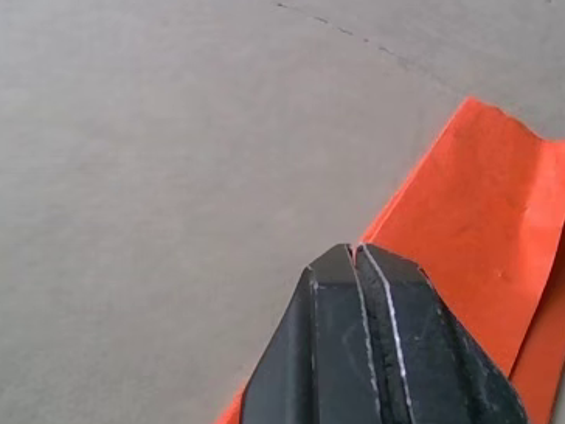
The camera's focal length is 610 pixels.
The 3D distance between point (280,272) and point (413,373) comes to 4.7 cm.
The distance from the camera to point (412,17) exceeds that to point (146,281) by 6.4 cm.
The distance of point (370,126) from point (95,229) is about 6.4 cm.
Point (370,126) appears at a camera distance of 13.7 cm.
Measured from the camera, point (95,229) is 10.5 cm away.
